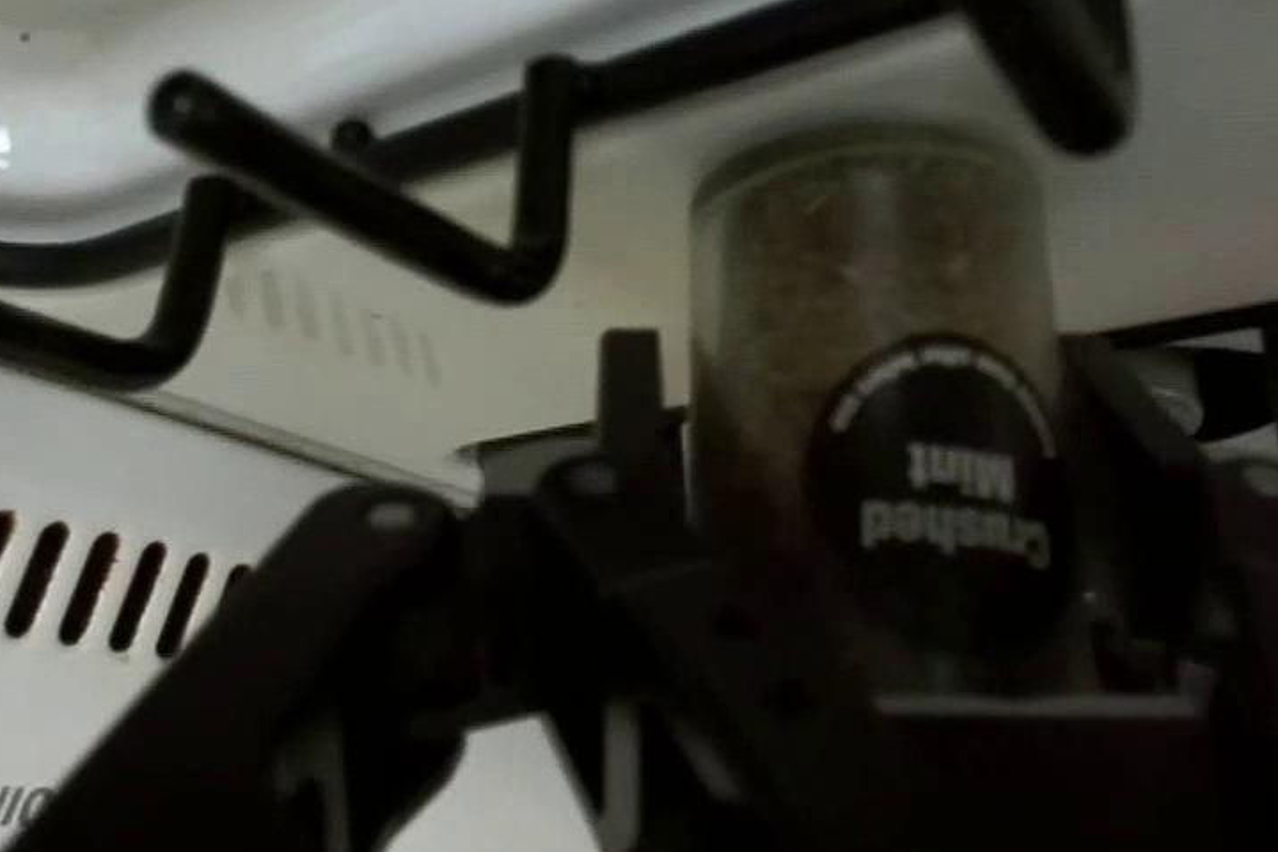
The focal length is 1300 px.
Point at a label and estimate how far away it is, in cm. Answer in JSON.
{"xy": [932, 485], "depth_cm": 13.1}
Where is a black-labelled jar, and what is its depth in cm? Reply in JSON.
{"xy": [877, 378], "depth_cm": 13.7}
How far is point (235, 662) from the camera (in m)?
0.098
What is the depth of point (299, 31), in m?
0.171
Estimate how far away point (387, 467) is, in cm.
29.9
